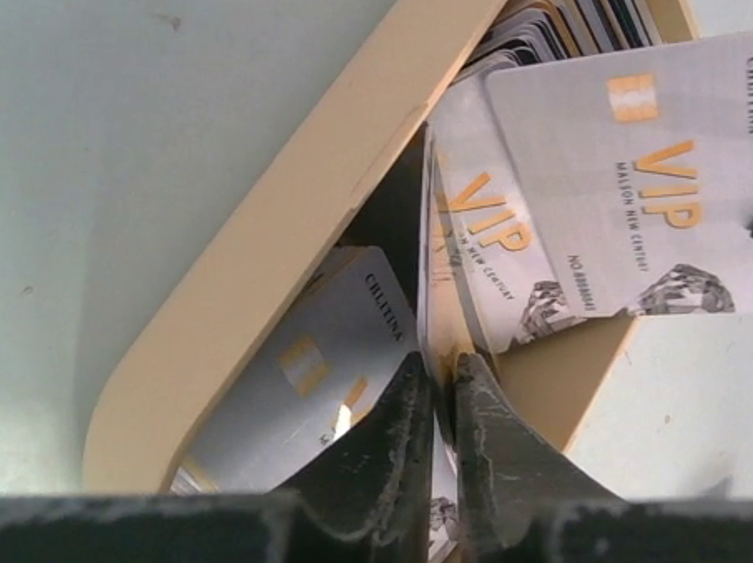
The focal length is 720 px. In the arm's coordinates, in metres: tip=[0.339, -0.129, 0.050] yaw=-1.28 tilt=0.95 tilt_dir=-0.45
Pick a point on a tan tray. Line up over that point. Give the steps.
Tan tray: pixel (200, 339)
Going straight down, the gripper lands at: (391, 348)
Gap right in the image ~ -0.044 m
Gap up in the image ~ 0.012 m
Image right, in the arm's axes = (cos(yaw), sin(yaw)) = (cos(-1.28), sin(-1.28)) = (0.287, -0.958)
Image up, in the arm's axes = (-sin(yaw), cos(yaw)) = (0.958, 0.287)
Move = gap right * image right + gap up * image up = -0.044 * (0.287, -0.958) + 0.012 * (0.958, 0.287) = (-0.001, 0.046) m
Target = tip + move = (0.339, -0.129) + (-0.001, 0.046) = (0.338, -0.083) m
Length of the move = sqrt((-0.001)**2 + 0.046**2) = 0.046 m
Lined up already (within 0.02 m)? 0.046 >= 0.02, so no
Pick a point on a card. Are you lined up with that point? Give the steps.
Card: pixel (640, 130)
Going straight down, the gripper lands at: (391, 348)
Gap right in the image ~ 0.030 m
Gap up in the image ~ 0.048 m
Image right, in the arm's axes = (cos(yaw), sin(yaw)) = (cos(-1.28), sin(-1.28)) = (0.287, -0.958)
Image up, in the arm's axes = (-sin(yaw), cos(yaw)) = (0.958, 0.287)
Move = gap right * image right + gap up * image up = 0.030 * (0.287, -0.958) + 0.048 * (0.958, 0.287) = (0.055, -0.015) m
Target = tip + move = (0.339, -0.129) + (0.055, -0.015) = (0.394, -0.144) m
Length of the move = sqrt(0.055**2 + (-0.015)**2) = 0.057 m
Lined up (within 0.02 m)? 0.057 >= 0.02, so no
